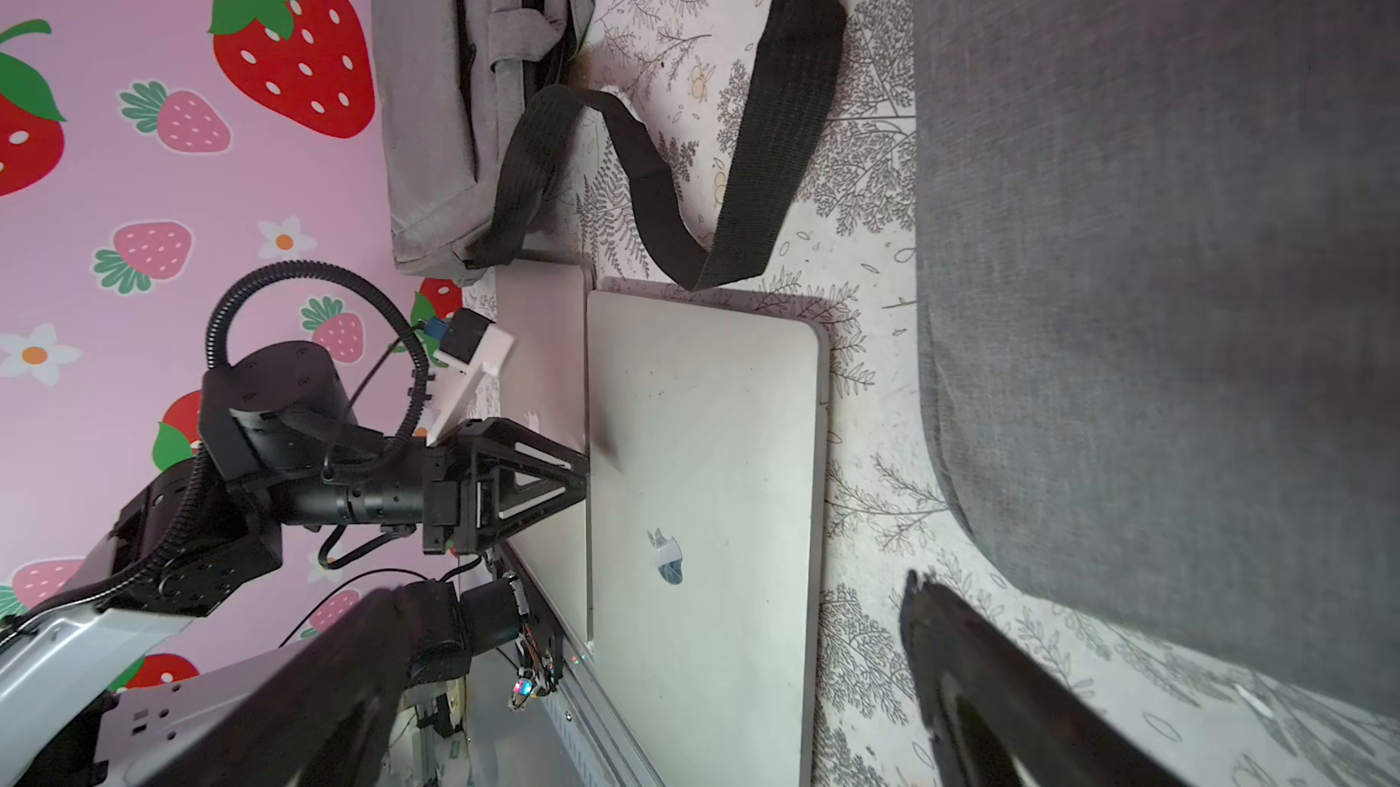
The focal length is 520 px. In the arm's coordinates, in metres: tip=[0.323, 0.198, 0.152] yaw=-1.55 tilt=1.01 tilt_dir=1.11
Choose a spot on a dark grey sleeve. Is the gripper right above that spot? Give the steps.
Dark grey sleeve: pixel (1162, 275)
Where the gripper would land: (962, 489)
Gap right in the image ~ 0.044 m
Gap up in the image ~ 0.060 m
Image right, in the arm's axes = (cos(yaw), sin(yaw)) = (cos(-1.55), sin(-1.55)) = (0.021, -1.000)
Image up, in the arm's axes = (-sin(yaw), cos(yaw)) = (1.000, 0.021)
Move = gap right * image right + gap up * image up = 0.044 * (0.021, -1.000) + 0.060 * (1.000, 0.021) = (0.061, -0.043) m
Target = tip + move = (0.323, 0.198) + (0.061, -0.043) = (0.384, 0.155) m
Distance to move = sqrt(0.061**2 + (-0.043)**2) = 0.075 m
Lined up (within 0.02 m)? 0.075 >= 0.02, so no
